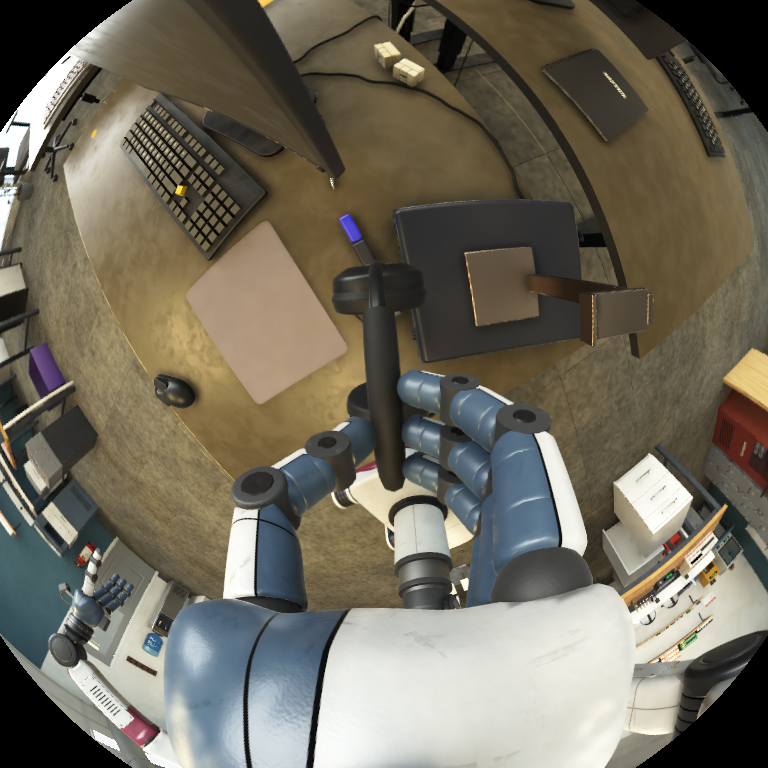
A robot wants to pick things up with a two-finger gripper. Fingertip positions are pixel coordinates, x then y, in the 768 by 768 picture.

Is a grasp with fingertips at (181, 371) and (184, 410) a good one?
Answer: Yes

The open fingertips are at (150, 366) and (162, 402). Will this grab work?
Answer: No

